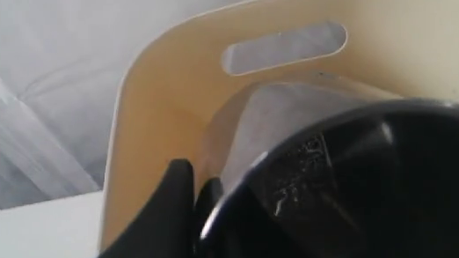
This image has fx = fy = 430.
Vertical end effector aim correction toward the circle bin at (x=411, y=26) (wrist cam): up
